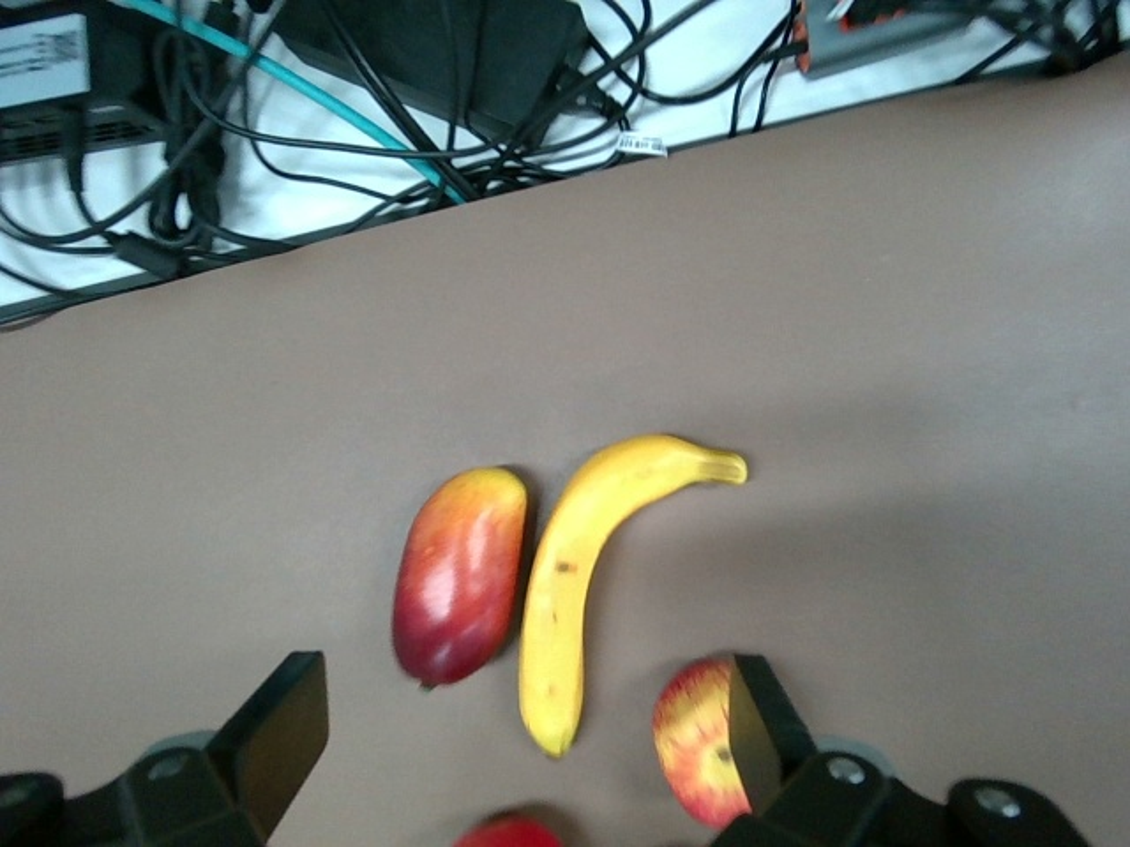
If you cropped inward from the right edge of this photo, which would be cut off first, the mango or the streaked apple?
the streaked apple

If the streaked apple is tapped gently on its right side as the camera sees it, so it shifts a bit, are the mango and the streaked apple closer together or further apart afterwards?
closer together

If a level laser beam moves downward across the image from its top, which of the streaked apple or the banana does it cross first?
the banana

